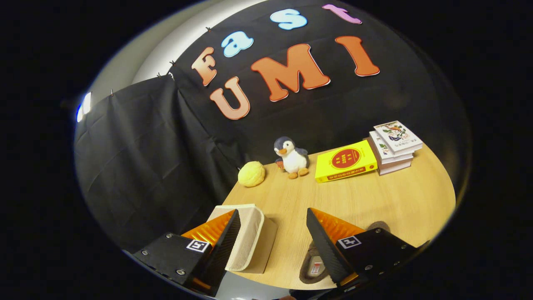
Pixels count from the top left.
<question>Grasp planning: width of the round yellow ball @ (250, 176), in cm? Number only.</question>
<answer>15.2</answer>
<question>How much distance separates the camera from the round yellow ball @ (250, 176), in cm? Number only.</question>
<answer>73.6</answer>
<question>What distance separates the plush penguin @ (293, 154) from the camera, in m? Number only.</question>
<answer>0.657</answer>
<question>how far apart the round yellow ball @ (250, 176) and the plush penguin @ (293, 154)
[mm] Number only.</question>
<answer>269</answer>
